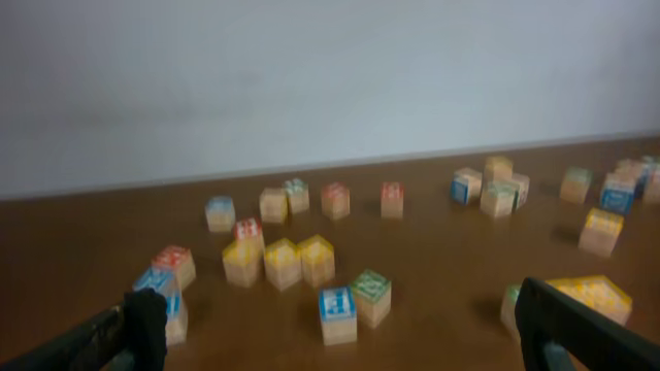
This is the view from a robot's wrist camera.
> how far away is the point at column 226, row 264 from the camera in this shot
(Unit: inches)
14.4in
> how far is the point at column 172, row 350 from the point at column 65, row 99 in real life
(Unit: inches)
18.5in
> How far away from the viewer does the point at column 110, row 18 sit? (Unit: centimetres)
49.3cm
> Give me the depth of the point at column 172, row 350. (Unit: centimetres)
29.7cm
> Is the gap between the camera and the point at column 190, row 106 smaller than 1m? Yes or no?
Yes
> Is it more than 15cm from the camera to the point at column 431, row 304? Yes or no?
Yes
